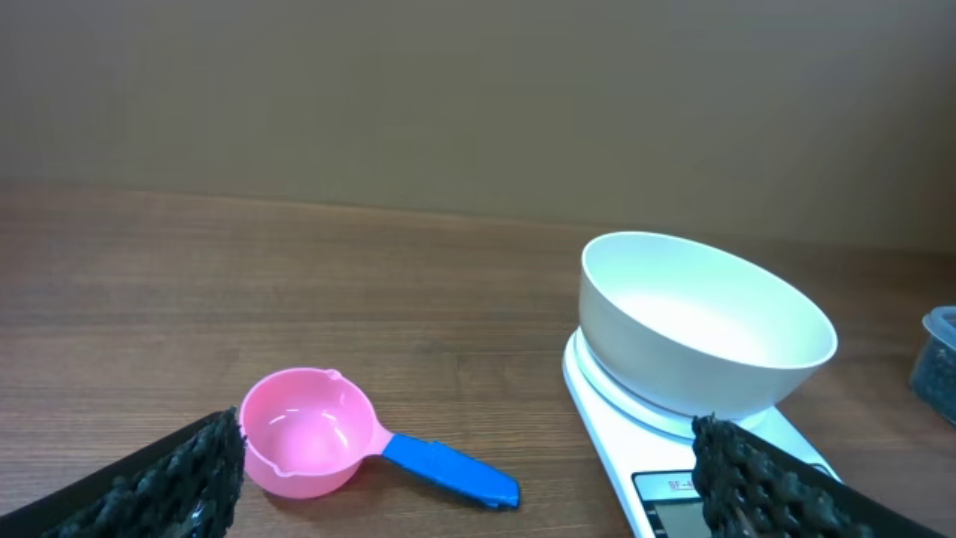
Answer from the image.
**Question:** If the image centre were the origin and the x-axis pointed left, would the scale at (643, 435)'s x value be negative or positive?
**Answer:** negative

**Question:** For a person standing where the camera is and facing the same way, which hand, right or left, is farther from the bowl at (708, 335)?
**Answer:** left

